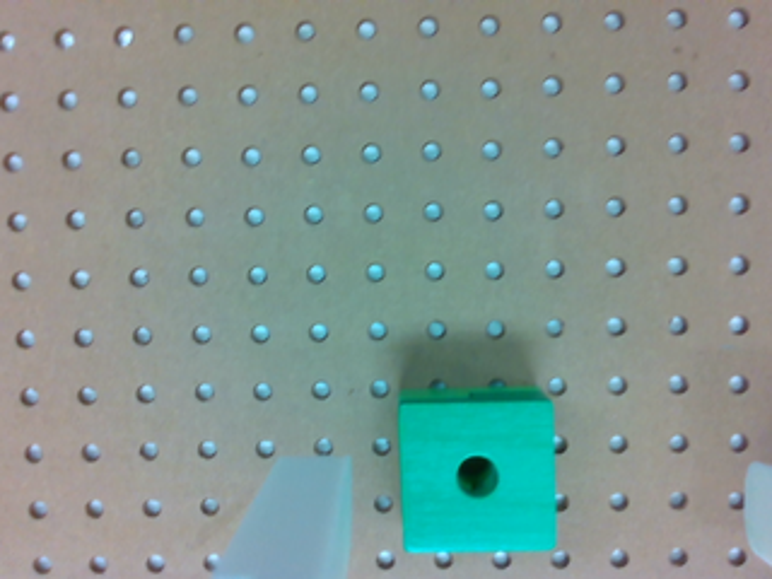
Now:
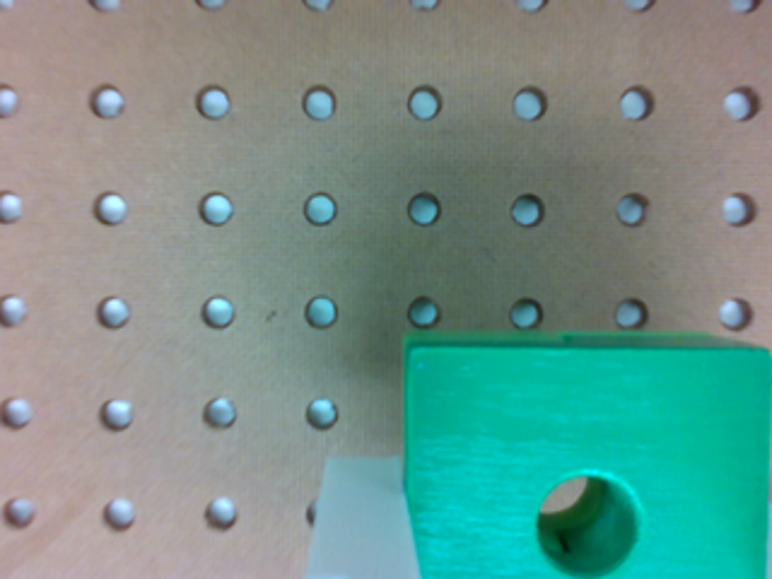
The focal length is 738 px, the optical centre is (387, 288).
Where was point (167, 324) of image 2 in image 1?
[293, 397]
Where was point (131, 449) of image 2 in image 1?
[274, 468]
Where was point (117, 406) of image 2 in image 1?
[264, 443]
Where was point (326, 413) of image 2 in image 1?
[384, 445]
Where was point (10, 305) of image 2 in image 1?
[205, 389]
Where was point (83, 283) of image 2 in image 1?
[245, 376]
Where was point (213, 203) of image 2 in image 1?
[317, 329]
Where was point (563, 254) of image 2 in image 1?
[516, 353]
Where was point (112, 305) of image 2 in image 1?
[261, 386]
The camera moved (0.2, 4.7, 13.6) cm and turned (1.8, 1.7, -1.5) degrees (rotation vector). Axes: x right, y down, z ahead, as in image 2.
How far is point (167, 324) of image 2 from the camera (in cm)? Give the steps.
Same point in image 1: (293, 397)
Lens distortion: small
With the camera's turn undone = (293, 397) rotated by (-1.8, -1.7, 1.5) degrees = (267, 419)
Parallax in x = 267 - 167 = 100 px
Pixels from centre = 267 - 387 = -120 px
Depth = (focal length * move right - pixels from centre * move ahead) / parallax = (738 * 0.2 - (-120) * 13.6) / 100 = (147.6 - (-1632)) / 100 = 1779.6 / 100 = 17.8 cm
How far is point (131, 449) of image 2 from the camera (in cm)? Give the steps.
Same point in image 1: (274, 468)
Lens distortion: small
With the camera's turn undone = (274, 468) rotated by (-1.8, -1.7, 1.5) degrees = (245, 490)
Parallax in x = 245 - 131 = 114 px
Pixels from centre = 245 - 387 = -142 px
Depth = (focal length * move right - pixels from centre * move ahead) / parallax = (738 * 0.2 - (-142) * 13.6) / 114 = (147.6 - (-1931.2)) / 114 = 2078.8 / 114 = 18.2 cm
